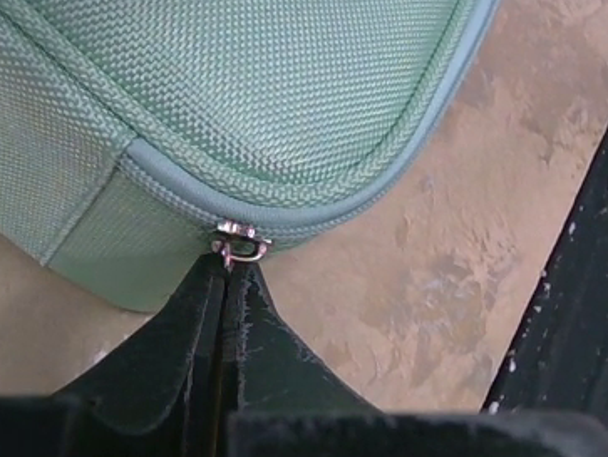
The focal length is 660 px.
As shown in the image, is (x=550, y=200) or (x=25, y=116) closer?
(x=25, y=116)

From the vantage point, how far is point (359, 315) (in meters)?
0.25

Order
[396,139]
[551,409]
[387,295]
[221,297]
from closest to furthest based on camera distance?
[221,297], [396,139], [387,295], [551,409]

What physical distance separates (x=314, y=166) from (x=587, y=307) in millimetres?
227

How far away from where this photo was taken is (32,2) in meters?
0.12

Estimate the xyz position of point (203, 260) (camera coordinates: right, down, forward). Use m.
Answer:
(-0.021, 0.007, 0.139)

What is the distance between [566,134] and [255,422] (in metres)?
0.36

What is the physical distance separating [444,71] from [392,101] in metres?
0.02

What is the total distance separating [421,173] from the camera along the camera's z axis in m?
0.29

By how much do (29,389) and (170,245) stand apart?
7.1 cm

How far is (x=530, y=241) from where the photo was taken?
31.6 centimetres

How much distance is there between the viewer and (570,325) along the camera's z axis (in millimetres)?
306

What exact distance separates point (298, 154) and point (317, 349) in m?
0.12

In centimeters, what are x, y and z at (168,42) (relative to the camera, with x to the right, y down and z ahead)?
(-2.7, -3.7, 12.5)

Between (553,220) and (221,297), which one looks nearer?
(221,297)

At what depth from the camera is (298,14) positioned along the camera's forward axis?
14.5 cm

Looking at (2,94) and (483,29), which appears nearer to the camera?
(2,94)

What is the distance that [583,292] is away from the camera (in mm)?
320

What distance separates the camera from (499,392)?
0.891ft

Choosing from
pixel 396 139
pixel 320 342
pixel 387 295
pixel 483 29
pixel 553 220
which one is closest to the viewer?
pixel 396 139

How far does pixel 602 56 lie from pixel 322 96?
1.101 ft

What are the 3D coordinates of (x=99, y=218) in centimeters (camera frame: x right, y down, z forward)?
(-4.6, -0.2, 14.3)

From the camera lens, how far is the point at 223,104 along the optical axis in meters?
0.13
